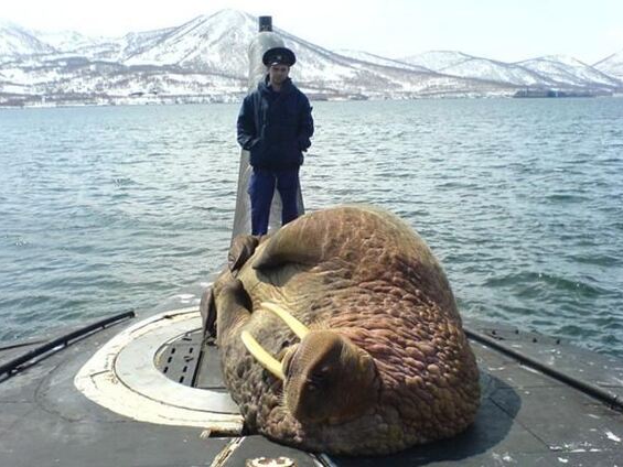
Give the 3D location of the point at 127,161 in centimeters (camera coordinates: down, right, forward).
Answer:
(-485, -1237, 4997)

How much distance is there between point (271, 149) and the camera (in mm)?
8235

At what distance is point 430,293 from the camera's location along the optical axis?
16.8 feet

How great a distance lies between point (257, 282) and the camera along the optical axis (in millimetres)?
5966

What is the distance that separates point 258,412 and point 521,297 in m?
12.2

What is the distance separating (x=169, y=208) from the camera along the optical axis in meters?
28.1

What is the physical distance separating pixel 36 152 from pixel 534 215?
48.3 meters

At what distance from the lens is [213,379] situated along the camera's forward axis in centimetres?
631

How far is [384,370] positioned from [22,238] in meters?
21.5

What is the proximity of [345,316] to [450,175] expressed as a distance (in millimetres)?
32824

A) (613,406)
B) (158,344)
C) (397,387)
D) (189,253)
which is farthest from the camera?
(189,253)

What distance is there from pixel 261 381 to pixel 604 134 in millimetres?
68645

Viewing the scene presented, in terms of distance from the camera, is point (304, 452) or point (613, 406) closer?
point (304, 452)

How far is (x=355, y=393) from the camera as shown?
427 cm

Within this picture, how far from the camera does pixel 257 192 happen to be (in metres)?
8.43

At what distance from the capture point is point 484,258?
19427 millimetres

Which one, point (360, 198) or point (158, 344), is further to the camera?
point (360, 198)

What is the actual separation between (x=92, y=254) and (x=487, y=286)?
11.3m

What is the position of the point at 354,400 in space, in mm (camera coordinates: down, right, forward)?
(966, 249, 4296)

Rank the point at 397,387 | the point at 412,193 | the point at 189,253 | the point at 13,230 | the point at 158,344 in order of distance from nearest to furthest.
the point at 397,387 → the point at 158,344 → the point at 189,253 → the point at 13,230 → the point at 412,193

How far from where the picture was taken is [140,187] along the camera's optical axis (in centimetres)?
3508

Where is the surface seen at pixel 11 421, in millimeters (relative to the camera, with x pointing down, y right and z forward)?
(1418, -2262, 5611)

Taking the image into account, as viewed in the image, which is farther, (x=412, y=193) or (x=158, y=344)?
(x=412, y=193)
